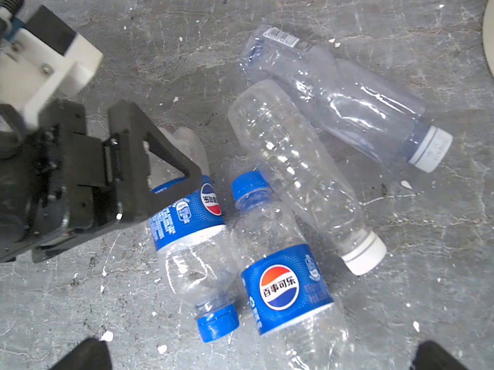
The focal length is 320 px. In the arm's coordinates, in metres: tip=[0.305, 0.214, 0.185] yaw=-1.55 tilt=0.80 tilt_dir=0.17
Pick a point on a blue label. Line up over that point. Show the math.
Blue label: pixel (285, 282)
Going straight down, the gripper lands at: (284, 317)
Offset right in the image ≈ 0.000 m
Offset up in the image ≈ 0.020 m
Image right, in the arm's axes = (cos(yaw), sin(yaw)) = (cos(-1.55), sin(-1.55)) = (0.021, -1.000)
Image up, in the arm's axes = (-sin(yaw), cos(yaw)) = (1.000, 0.021)
Move = offset right × image right + offset up × image up = 0.000 × (0.021, -1.000) + 0.020 × (1.000, 0.021) = (0.020, 0.000) m
Goal = tip + move = (0.305, 0.214) + (0.020, 0.000) = (0.325, 0.214) m
Length of the move = √(0.020² + 0.000²) = 0.02000 m
Lined up before moving (within 0.02 m)? 0.02000 ≥ 0.02, so no
